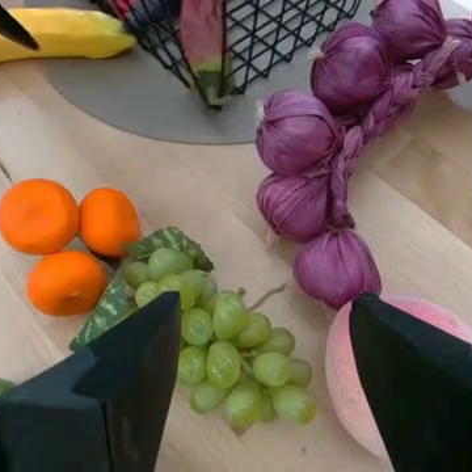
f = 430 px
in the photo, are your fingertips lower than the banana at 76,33 Yes.
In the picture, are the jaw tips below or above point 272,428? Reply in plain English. In the picture, the jaw tips are above point 272,428.
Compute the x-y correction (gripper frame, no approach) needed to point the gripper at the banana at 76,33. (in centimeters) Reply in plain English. The sideways and vertical offset from the gripper's axis to the banana at 76,33 is 13.7 cm to the left and 8.8 cm up.
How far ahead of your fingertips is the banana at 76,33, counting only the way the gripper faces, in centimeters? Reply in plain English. In the pointing direction, the distance still to close between the jaws and the banana at 76,33 is 27.8 cm.
